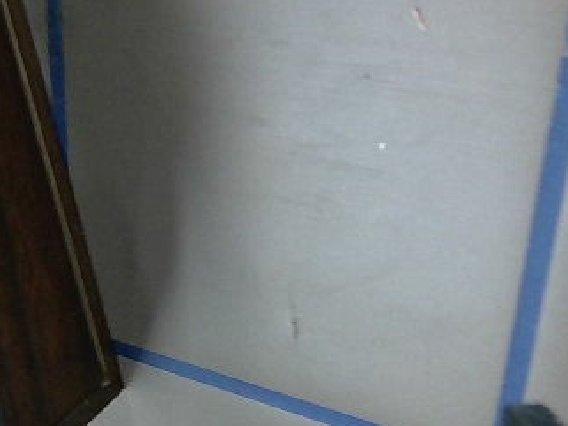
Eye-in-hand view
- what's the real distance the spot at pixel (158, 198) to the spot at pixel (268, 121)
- around 7.6cm
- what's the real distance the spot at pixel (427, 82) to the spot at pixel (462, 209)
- around 5.5cm
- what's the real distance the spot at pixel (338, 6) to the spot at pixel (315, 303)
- around 13.9cm
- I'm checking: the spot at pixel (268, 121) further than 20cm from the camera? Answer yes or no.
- yes
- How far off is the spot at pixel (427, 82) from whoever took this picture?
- around 34.3cm
